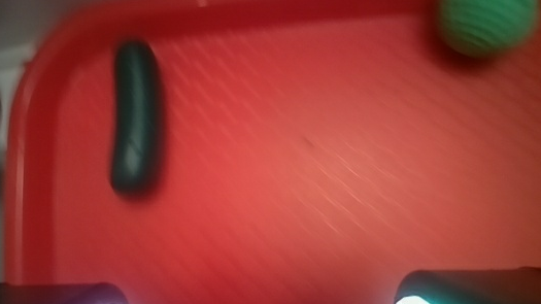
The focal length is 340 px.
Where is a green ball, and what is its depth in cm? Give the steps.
Position in the image: (488, 4)
Opposite edges: (438, 7), (540, 7)
Apparent size = 540 − 438 = 102 px
True size ≈ 4.2 cm
Distance = focal length × true size / apparent size = 340 × 4.2 / 102 = 14.0 cm
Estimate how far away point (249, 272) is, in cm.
15.5
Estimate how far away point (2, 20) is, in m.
0.18
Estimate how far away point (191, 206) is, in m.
0.16
